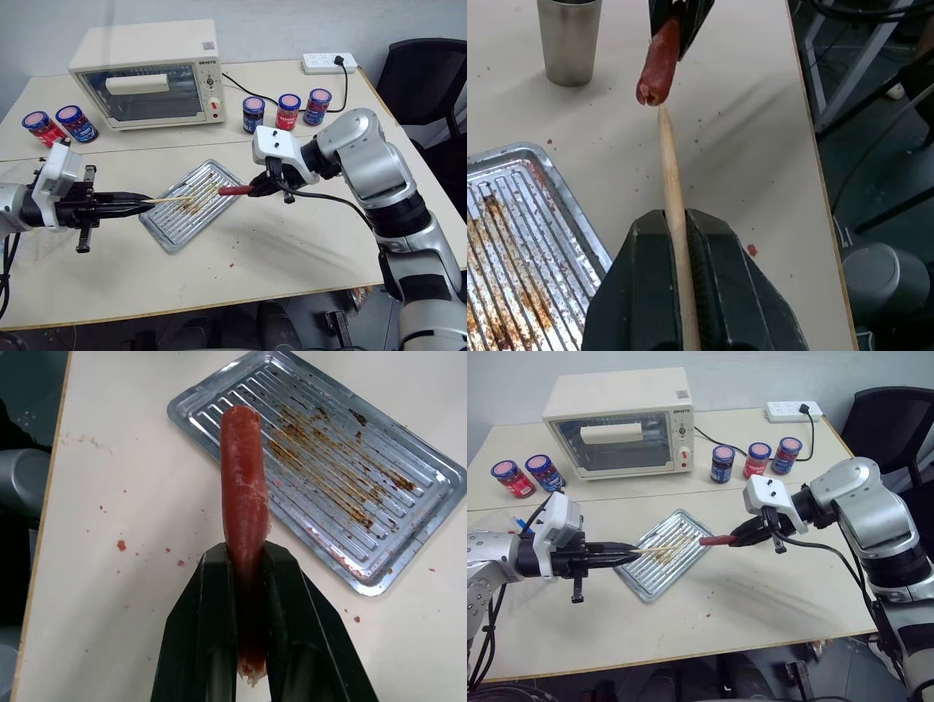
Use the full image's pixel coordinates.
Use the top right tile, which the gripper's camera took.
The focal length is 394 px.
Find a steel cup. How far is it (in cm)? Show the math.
Location: (570, 27)
Opposite edges: (540, 29), (598, 29)
Apparent size = 598 − 540 = 58 px
Real size ≈ 5.1 cm
Depth = focal length × real size / apparent size = 394 × 5.1 / 58 = 34.6 cm
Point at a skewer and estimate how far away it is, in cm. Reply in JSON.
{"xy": [671, 167], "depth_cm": 11.1}
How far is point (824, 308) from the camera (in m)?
0.27
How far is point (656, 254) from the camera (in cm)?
7.3
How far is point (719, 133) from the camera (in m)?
0.37
